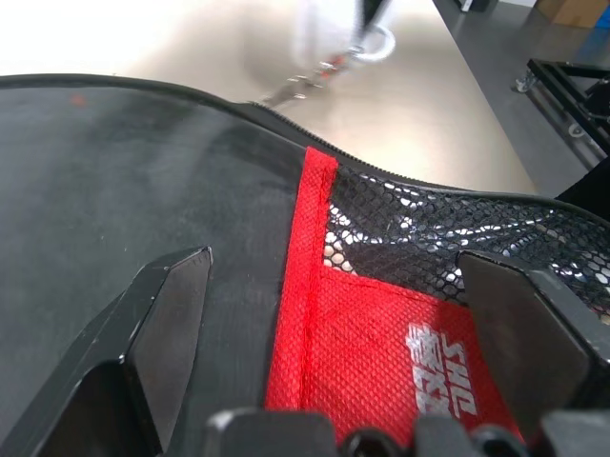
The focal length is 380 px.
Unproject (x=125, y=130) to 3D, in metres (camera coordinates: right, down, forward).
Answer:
(-0.069, -0.038, 0.144)

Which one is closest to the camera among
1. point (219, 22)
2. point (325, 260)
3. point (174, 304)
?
point (174, 304)

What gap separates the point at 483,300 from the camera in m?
0.088

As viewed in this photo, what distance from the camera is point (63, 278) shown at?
10.3 centimetres

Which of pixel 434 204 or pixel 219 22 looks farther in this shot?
pixel 219 22

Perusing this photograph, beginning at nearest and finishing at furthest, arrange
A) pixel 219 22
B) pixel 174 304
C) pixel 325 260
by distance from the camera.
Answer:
pixel 174 304, pixel 325 260, pixel 219 22

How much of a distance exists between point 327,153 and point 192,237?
6.1 centimetres

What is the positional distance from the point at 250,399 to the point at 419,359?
0.045 metres

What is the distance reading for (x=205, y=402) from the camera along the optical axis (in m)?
0.088

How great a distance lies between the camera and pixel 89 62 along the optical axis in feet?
0.610

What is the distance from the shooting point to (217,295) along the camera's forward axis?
0.349 ft

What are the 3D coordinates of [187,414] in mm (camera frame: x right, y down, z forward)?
(-27, 43, 86)

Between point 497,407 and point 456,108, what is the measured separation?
179 millimetres

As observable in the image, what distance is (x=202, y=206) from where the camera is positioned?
0.127 m

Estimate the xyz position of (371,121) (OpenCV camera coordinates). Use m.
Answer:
(0.034, -0.056, 0.194)

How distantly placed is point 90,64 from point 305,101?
0.359 feet

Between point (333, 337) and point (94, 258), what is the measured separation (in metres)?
0.072

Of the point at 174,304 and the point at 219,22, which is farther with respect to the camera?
the point at 219,22

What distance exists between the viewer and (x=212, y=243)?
0.387ft

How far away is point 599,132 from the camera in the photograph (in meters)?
1.066

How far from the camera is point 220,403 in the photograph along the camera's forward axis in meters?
0.088

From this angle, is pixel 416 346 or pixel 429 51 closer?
pixel 416 346

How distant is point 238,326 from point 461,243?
0.075 m
